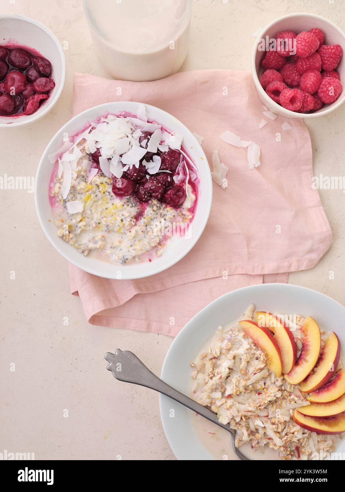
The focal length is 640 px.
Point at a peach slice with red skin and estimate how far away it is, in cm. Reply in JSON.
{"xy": [306, 352], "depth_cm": 60.4}
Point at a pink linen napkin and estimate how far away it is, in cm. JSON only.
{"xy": [238, 211], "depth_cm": 64.6}
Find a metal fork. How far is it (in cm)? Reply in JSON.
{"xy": [150, 379], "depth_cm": 59.9}
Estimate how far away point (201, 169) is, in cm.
60.4
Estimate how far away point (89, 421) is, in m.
0.65
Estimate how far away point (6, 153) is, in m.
0.65
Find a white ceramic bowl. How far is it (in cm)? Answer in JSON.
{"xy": [172, 244], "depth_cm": 61.2}
